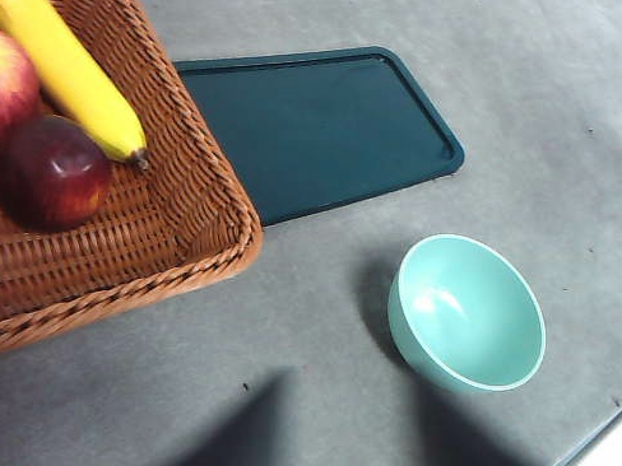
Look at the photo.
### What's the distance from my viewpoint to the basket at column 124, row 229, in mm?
roughly 389 millimeters

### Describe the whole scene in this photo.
A brown woven basket holding a yellow banana-like fruit and reddish round fruits sits at the left on a grey surface. A dark teal rectangular tray or board lies partly behind it, and an empty mint-green bowl stands at the right. Dark, blurry shapes, probably the gripper's fingers, show at the bottom edge.

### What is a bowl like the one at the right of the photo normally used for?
Holding or serving food

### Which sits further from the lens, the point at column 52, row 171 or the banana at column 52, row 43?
the banana

